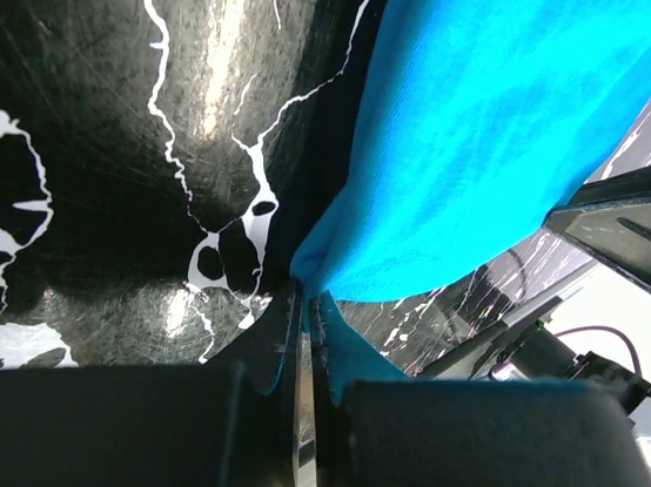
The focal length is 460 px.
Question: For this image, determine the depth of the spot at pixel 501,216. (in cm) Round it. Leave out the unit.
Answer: 21

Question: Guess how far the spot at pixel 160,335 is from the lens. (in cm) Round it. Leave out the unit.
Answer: 12

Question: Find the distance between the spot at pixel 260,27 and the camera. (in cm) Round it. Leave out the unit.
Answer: 8

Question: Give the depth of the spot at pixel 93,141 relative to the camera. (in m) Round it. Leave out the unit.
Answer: 0.08

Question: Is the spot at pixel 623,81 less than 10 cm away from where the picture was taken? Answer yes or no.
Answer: No.

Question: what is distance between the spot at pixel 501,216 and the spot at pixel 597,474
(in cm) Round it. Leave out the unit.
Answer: 19

